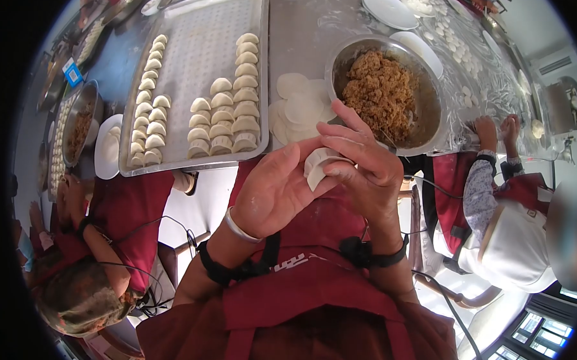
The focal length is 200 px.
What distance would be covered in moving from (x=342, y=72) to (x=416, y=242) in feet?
1.998

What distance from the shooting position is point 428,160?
0.547 m

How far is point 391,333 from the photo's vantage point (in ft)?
0.489

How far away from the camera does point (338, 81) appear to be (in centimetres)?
39.0

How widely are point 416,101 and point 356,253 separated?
39.5cm

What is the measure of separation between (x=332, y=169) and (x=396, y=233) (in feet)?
0.451

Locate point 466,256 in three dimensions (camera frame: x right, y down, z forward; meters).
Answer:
(0.474, 0.209, 0.343)

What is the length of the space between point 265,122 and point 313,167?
0.609ft

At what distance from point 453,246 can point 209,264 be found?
0.610 m

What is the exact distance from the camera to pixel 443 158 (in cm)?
48.5

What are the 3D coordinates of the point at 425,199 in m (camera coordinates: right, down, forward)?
(0.453, 0.064, 0.544)

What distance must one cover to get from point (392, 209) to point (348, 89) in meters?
0.277

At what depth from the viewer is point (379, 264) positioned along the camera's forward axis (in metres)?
0.262

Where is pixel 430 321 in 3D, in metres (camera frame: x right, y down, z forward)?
(0.186, 0.194, 0.164)

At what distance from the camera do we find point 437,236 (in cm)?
46.1

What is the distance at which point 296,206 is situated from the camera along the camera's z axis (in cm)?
23.7

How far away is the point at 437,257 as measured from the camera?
49.6 centimetres

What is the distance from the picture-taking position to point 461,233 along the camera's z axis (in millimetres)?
373
